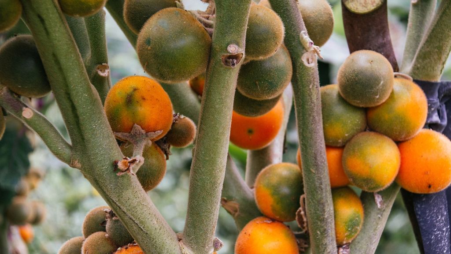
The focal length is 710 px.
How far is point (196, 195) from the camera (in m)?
0.527
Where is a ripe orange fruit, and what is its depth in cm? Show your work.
Location: (138, 106)
Endpoints: (106, 96), (171, 115)
Size in the image = sqrt((171 - 106)**2 + (115 - 96)**2) = 68 px
Real size ~ 5.0 cm
Depth = focal length * real size / size in the image = 710 * 5.0 / 68 = 52.2 cm
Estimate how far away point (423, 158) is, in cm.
62.3
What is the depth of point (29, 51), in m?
0.496
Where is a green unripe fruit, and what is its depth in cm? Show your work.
Location: (173, 46)
Endpoints: (149, 18), (198, 74)
Size in the image = sqrt((198 - 149)**2 + (74 - 18)**2) = 74 px
Real size ~ 5.3 cm
Depth = focal length * real size / size in the image = 710 * 5.3 / 74 = 50.9 cm
